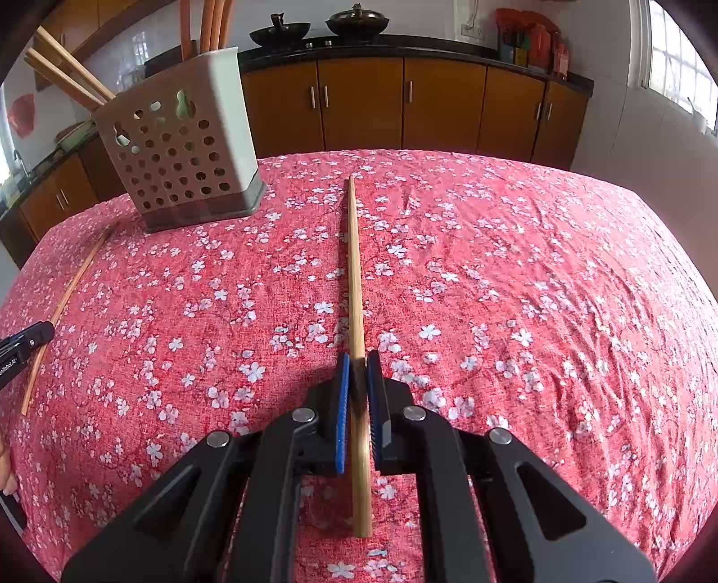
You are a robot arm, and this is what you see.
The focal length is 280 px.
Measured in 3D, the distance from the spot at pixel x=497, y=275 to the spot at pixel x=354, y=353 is one hundred five millimetres.
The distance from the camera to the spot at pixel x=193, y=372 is one hundred twenty-four millimetres.
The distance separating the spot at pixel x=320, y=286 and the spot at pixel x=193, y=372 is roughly eighty-seven millimetres.
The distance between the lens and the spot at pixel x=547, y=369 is one hundred seventeen millimetres.
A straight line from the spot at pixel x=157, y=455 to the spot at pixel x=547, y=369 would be two hundred four millimetres long.
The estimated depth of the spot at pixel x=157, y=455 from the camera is ninety-two millimetres.
